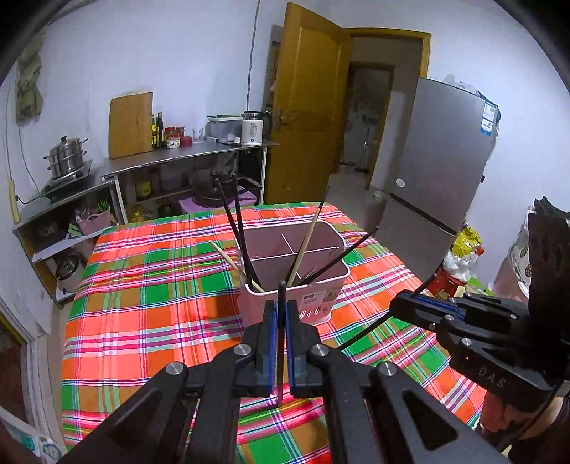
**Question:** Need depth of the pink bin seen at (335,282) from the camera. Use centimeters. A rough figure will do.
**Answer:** 29 centimeters.

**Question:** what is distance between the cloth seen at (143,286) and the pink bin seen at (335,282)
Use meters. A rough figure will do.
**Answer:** 0.34 meters.

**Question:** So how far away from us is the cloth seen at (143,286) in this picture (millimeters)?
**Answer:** 350 millimeters.

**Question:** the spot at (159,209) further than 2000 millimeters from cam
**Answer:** No.

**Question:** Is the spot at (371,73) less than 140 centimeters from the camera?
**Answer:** No.

